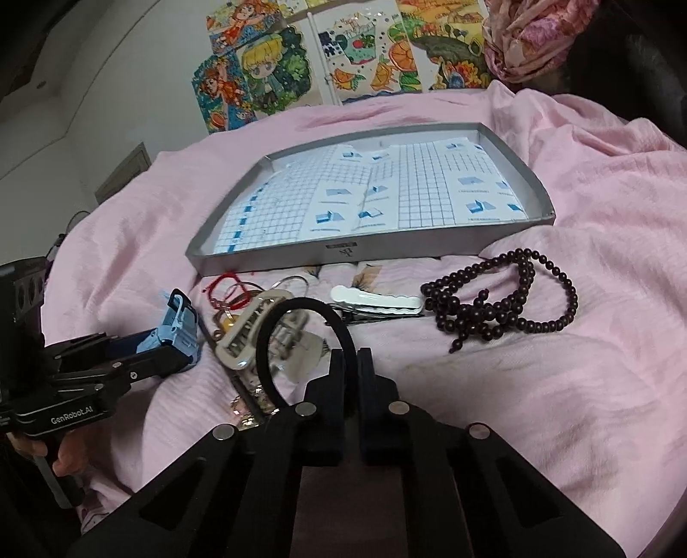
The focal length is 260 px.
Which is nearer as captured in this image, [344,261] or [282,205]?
[344,261]

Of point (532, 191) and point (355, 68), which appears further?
point (355, 68)

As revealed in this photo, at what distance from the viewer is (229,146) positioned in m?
0.469

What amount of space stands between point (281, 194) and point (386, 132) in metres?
0.183

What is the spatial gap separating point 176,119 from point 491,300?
4.330 ft

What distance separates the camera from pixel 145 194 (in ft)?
1.047

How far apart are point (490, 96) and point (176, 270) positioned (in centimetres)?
55.9

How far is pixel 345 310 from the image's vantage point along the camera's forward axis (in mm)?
161

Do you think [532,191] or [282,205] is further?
[282,205]

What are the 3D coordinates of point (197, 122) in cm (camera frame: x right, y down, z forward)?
(-62.0, -70.4, 81.3)

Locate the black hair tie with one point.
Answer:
(301, 306)

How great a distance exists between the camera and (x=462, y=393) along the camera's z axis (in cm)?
9.0

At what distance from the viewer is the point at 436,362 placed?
102 millimetres

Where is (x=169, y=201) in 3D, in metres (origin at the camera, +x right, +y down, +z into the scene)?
(-0.280, -0.140, 0.335)

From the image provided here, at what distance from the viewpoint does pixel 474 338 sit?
110 millimetres

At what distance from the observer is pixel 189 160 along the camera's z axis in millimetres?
434

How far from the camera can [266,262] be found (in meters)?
0.227

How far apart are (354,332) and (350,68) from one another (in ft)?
2.800
